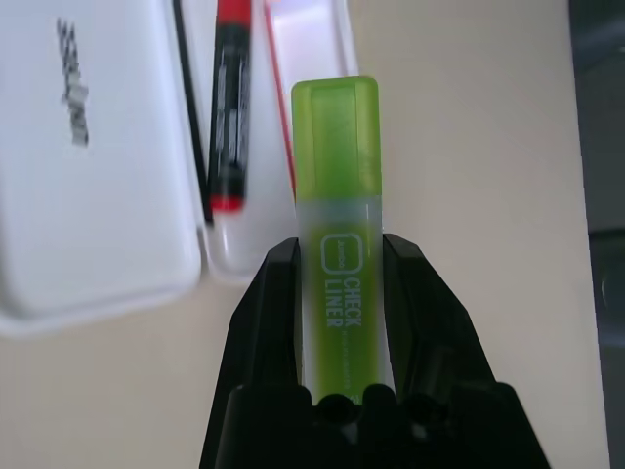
What's the camera's distance to the lime-green highlighter at (337, 194) in cm?
10.7

Quick sanity check: the spot at (561, 272) more than 8cm out from the camera? Return a boolean.
True

Can you tell how far the spot at (104, 340) is from the camera in cm?
21.4

